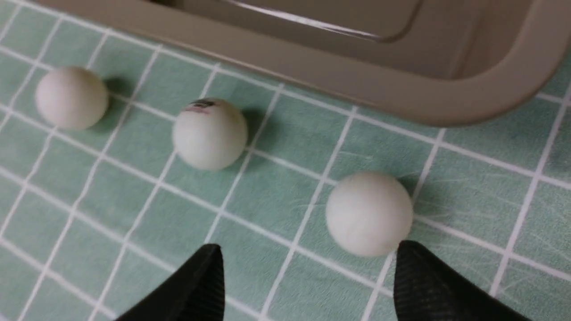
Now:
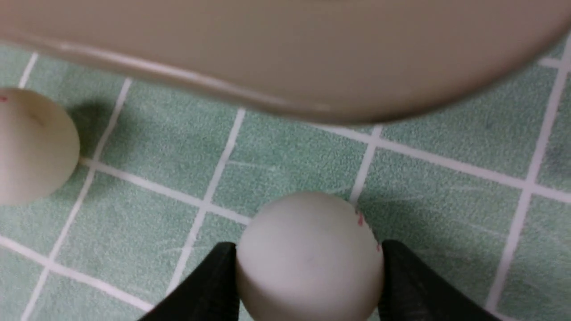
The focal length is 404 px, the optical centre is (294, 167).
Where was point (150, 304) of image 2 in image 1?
[285, 239]
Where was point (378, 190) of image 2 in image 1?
[439, 174]
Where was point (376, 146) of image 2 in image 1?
[439, 146]
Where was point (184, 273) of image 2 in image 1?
[308, 221]
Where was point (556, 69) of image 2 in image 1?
[559, 104]
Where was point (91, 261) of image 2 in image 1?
[249, 210]
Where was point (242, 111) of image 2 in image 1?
[350, 120]
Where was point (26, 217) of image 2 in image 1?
[205, 181]
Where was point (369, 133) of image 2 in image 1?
[435, 137]
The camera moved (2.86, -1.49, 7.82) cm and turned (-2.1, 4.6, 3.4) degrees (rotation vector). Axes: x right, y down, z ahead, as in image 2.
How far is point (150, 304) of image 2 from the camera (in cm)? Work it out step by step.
Match in image 1: (285, 239)
Lens distortion: small
With the camera's turn undone = (285, 239) rotated by (2.1, -4.6, -3.4) degrees = (256, 225)
Shift in x = 256 - 150 = 106 px
Pixels from centre = 256 - 294 = -38 px
Depth = (focal length * move right - pixels from centre * move ahead) / shift = (404 * 2.86 - (-38) * 7.82) / 106 = (1155.44 - (-297.16)) / 106 = 1452.6 / 106 = 13.7 cm
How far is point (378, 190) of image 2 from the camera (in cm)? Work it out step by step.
Match in image 1: (439, 174)
Lens distortion: small
With the camera's turn undone = (439, 174) rotated by (2.1, -4.6, -3.4) degrees = (403, 152)
Shift in y = 152 - 190 = -38 px
Pixels from centre = 152 - 167 = -15 px
Depth = (focal length * move down - pixels from centre * move ahead) / shift = (404 * (-1.49) - (-15) * 7.82) / (-38) = (-601.96 - (-117.3)) / (-38) = -484.66 / (-38) = 12.8 cm
